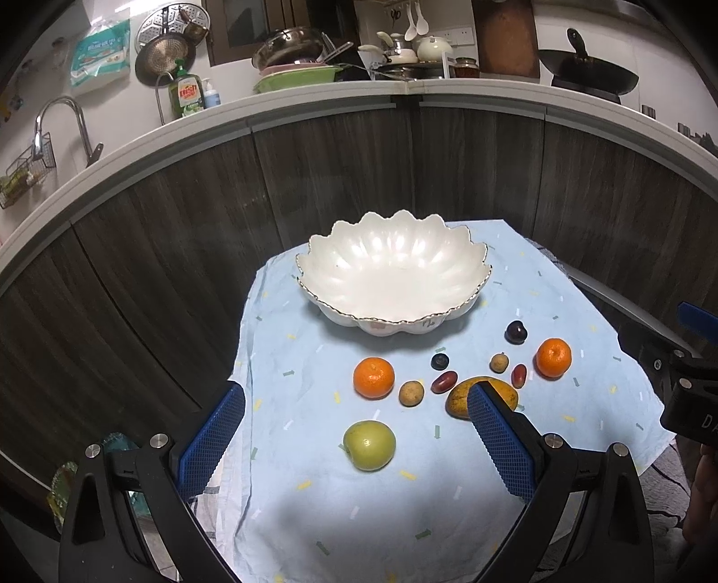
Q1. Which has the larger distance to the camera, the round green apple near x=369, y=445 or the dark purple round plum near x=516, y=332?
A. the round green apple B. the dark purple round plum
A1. B

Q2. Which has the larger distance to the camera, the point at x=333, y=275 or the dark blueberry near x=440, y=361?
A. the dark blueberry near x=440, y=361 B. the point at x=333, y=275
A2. B

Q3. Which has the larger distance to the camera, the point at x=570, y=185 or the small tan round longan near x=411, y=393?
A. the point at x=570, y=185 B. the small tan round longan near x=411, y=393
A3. A

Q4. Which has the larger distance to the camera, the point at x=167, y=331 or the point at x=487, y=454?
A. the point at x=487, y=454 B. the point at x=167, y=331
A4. B

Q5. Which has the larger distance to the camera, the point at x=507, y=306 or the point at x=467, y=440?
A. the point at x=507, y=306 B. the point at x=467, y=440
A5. A

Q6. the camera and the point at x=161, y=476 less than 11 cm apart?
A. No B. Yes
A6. B

